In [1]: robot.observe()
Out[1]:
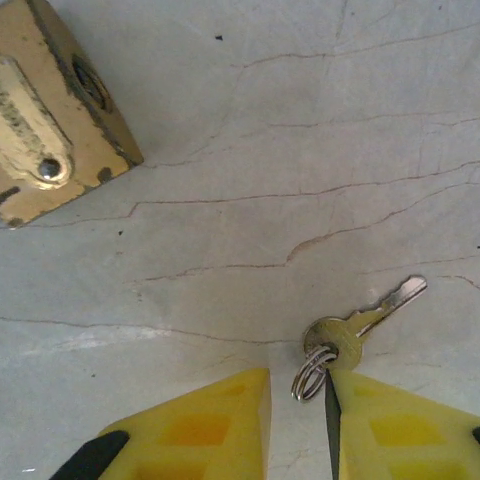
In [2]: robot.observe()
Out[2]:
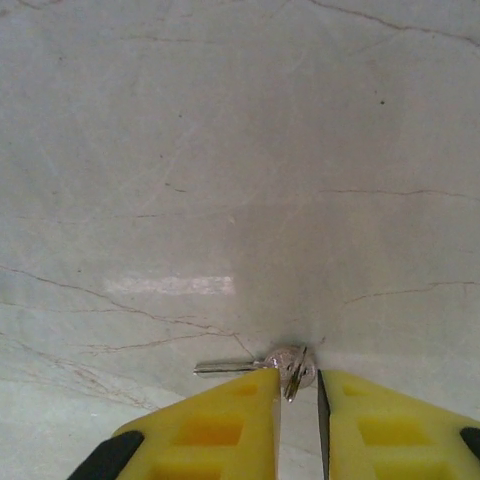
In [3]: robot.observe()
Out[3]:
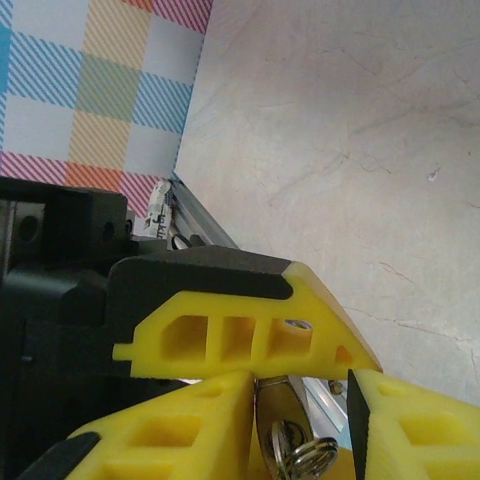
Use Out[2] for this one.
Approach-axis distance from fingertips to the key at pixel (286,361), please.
1.3 centimetres
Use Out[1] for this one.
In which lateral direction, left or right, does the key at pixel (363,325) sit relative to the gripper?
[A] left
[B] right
[B]
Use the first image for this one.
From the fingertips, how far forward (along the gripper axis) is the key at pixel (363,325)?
1.1 centimetres
